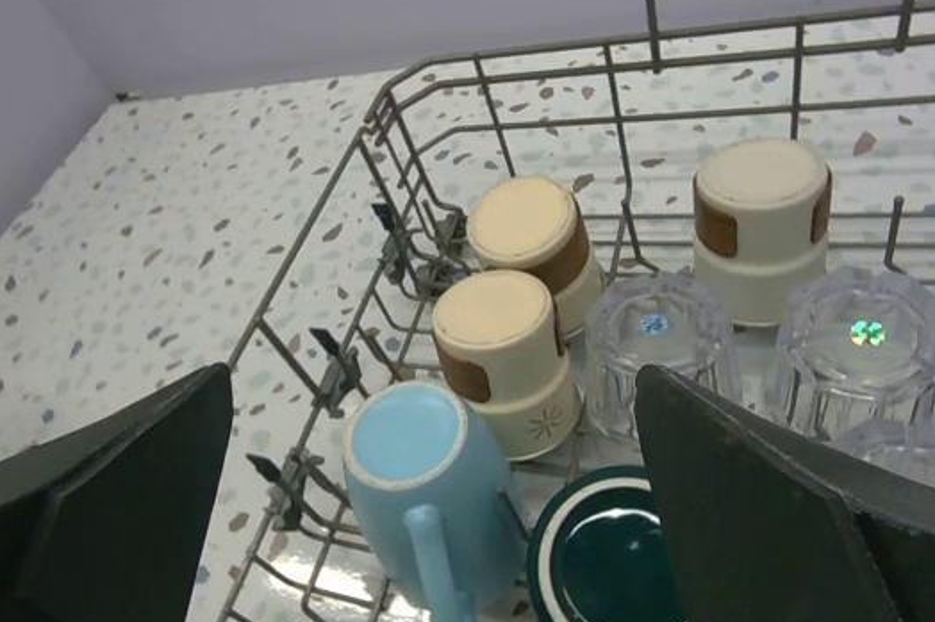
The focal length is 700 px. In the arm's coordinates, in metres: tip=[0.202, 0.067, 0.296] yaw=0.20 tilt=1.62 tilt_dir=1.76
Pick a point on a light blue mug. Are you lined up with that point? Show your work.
Light blue mug: pixel (427, 466)
Going straight down, the gripper lands at: (578, 618)
Error right in the picture ≈ -0.051 m
Error up in the picture ≈ 0.059 m
Picture right, in the arm's axes = (cos(yaw), sin(yaw)) = (cos(0.20), sin(0.20)) = (0.980, 0.199)
Picture up, in the arm's axes = (-sin(yaw), cos(yaw)) = (-0.199, 0.980)
Move = error right * picture right + error up * picture up = -0.051 * (0.980, 0.199) + 0.059 * (-0.199, 0.980) = (-0.062, 0.048) m
New position = tip + move = (0.202, 0.067) + (-0.062, 0.048) = (0.140, 0.115) m
Distance to move = sqrt((-0.062)^2 + 0.048^2) = 0.078 m
Lined up (within 0.02 m)? 0.078 >= 0.02, so no
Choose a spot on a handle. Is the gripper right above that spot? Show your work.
Handle: pixel (454, 617)
Going straight down, the gripper lands at: (578, 618)
Error right in the picture ≈ -0.054 m
Error up in the picture ≈ 0.011 m
Picture right, in the arm's axes = (cos(yaw), sin(yaw)) = (cos(0.20), sin(0.20)) = (0.980, 0.199)
Picture up, in the arm's axes = (-sin(yaw), cos(yaw)) = (-0.199, 0.980)
Move = error right * picture right + error up * picture up = -0.054 * (0.980, 0.199) + 0.011 * (-0.199, 0.980) = (-0.055, 0.000) m
New position = tip + move = (0.202, 0.067) + (-0.055, 0.000) = (0.147, 0.067) m
Distance to move = sqrt((-0.055)^2 + 0.000^2) = 0.055 m
Lined up (within 0.02 m)? 0.055 >= 0.02, so no
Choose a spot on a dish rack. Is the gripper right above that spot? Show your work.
Dish rack: pixel (636, 241)
Going straight down, the gripper lands at: (578, 618)
Error right in the picture ≈ 0.059 m
Error up in the picture ≈ 0.288 m
Picture right, in the arm's axes = (cos(yaw), sin(yaw)) = (cos(0.20), sin(0.20)) = (0.980, 0.199)
Picture up, in the arm's axes = (-sin(yaw), cos(yaw)) = (-0.199, 0.980)
Move = error right * picture right + error up * picture up = 0.059 * (0.980, 0.199) + 0.288 * (-0.199, 0.980) = (0.001, 0.294) m
New position = tip + move = (0.202, 0.067) + (0.001, 0.294) = (0.203, 0.361) m
Distance to move = sqrt(0.001^2 + 0.294^2) = 0.294 m
Lined up (within 0.02 m)? 0.294 >= 0.02, so no
